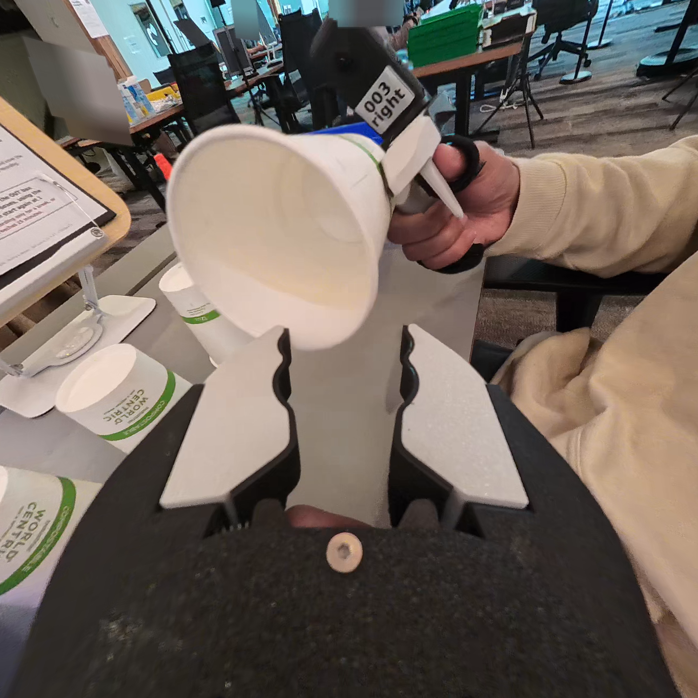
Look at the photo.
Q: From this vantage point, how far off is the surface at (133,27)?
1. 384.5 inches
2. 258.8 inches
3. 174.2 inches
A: 3.
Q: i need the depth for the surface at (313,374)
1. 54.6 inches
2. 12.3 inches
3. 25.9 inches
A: 2.
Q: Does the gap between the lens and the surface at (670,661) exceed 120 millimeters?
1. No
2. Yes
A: 2.
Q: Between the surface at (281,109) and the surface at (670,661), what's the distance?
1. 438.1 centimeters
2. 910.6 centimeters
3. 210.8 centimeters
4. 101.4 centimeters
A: 1.
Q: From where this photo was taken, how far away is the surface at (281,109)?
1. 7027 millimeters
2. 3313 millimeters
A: 2.
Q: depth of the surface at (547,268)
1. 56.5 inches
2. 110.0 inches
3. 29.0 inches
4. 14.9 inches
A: 4.
